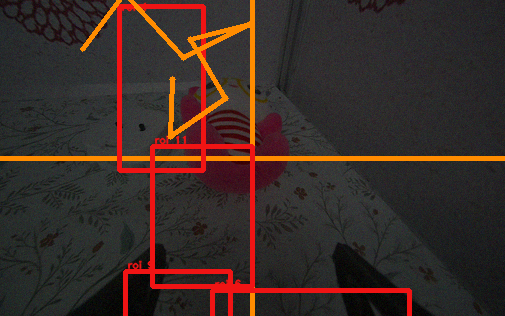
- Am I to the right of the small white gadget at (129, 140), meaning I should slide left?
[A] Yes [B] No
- A
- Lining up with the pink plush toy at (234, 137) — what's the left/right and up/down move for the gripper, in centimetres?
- left by 1.9 centimetres, then up by 1.8 centimetres
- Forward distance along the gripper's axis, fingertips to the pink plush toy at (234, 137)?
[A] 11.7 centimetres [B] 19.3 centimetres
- A
